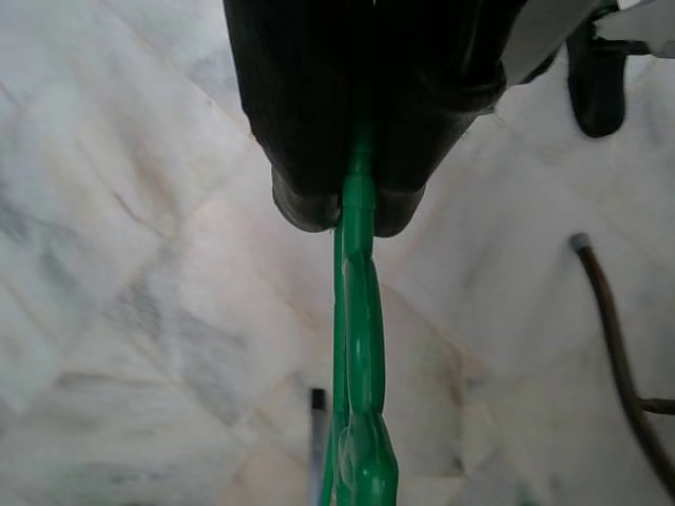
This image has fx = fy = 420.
Input: How far away does the surface at (557, 222) sit from the point where this was shot? Use inches.
Output: Roughly 23.3 in from the viewpoint.
Input: The surface at (75, 36) is how far from the camera? Use inches.
Output: That's 22.3 in.
Input: I'd like the distance from the camera to the surface at (169, 237). Use inches.
Output: The depth is 23.6 in.
